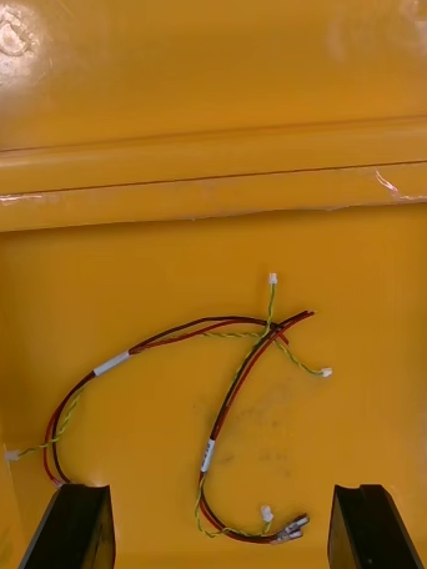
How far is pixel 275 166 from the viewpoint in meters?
0.198

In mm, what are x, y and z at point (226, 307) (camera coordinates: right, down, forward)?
(8, 13, 282)

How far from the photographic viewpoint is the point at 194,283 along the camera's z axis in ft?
0.915

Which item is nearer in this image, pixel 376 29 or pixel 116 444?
pixel 376 29

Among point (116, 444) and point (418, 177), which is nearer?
point (418, 177)

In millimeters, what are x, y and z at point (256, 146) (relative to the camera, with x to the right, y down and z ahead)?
(17, -56, 197)

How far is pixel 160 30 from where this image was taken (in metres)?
0.243

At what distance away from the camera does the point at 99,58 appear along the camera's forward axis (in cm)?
24.8

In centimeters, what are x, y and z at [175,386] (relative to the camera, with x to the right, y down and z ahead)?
(-2.3, 6.0, 29.7)

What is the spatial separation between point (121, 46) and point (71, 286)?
13.2 cm

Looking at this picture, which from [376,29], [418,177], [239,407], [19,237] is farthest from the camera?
[239,407]

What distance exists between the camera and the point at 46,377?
0.298 metres

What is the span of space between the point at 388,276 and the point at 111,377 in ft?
0.561

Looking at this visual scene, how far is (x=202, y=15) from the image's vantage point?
9.47 inches

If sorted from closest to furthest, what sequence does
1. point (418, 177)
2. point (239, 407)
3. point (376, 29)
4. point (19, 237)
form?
point (418, 177), point (376, 29), point (19, 237), point (239, 407)

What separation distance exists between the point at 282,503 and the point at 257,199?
211 mm

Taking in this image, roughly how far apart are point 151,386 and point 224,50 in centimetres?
19.2

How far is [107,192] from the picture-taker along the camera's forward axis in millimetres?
204

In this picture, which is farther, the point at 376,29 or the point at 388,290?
the point at 388,290

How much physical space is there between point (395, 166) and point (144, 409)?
0.199 m

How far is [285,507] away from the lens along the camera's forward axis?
1.046ft

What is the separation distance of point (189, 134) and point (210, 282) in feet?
0.269

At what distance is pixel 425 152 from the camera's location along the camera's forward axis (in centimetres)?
19.5
